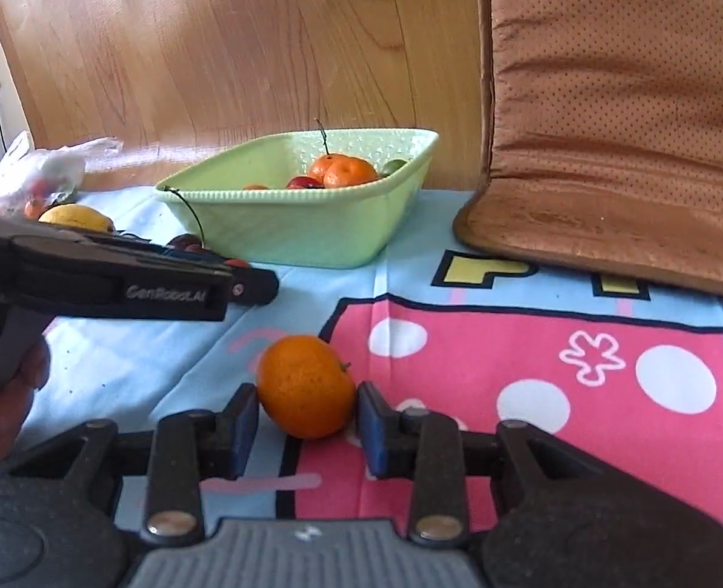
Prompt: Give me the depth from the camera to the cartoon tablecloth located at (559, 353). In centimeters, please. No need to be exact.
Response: 18 cm

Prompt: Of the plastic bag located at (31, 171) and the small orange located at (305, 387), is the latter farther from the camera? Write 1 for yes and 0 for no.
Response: 0

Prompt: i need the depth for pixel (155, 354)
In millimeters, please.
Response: 212 mm

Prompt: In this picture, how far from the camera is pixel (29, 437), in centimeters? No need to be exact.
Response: 16 cm

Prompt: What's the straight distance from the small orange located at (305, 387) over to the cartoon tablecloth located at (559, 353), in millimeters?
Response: 113 mm

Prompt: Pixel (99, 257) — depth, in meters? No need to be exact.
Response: 0.12 m

